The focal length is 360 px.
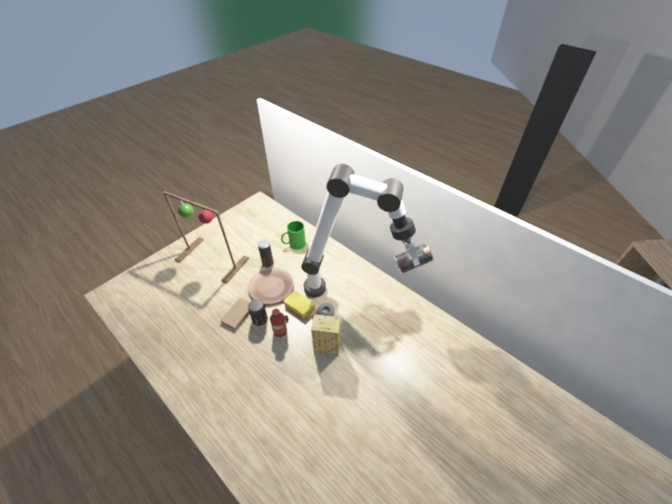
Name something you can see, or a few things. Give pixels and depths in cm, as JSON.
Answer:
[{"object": "mug", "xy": [295, 238], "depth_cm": 162.8}, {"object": "box", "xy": [236, 314], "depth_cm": 142.3}, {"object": "sponge", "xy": [299, 304], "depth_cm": 143.3}, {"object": "jar", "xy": [258, 312], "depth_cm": 134.4}]

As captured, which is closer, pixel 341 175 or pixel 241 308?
pixel 341 175

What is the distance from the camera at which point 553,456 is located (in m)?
1.096

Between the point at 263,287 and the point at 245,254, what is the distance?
224mm

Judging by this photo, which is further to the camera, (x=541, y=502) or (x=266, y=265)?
(x=266, y=265)

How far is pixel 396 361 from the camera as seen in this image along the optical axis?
1.307 metres

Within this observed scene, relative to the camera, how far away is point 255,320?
1378 millimetres

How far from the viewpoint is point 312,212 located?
1.905 m

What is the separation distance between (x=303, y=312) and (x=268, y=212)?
0.663 metres

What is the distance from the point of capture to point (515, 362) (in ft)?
4.267

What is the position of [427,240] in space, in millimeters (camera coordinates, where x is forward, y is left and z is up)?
(1421, -356, 44)

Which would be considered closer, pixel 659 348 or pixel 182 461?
pixel 659 348

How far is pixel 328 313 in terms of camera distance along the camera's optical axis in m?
1.424

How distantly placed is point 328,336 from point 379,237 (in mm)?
567

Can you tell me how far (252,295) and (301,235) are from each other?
1.118 ft

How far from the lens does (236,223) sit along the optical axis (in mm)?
1812

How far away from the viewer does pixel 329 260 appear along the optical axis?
163.6cm

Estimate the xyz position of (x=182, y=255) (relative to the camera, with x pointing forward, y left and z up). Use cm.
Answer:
(164.9, 69.4, -1.7)
